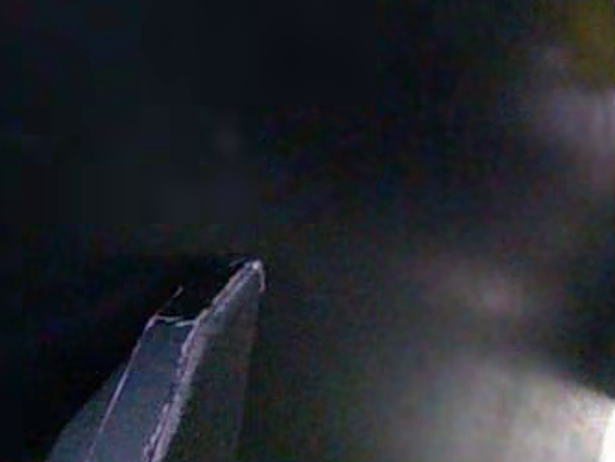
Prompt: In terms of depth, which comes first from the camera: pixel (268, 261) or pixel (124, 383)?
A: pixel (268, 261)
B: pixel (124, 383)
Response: B

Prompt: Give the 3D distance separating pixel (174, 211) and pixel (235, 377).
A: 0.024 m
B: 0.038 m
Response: A

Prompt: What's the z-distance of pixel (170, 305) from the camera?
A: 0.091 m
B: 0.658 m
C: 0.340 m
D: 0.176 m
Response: A

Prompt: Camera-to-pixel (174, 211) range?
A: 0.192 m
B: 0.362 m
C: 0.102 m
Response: C

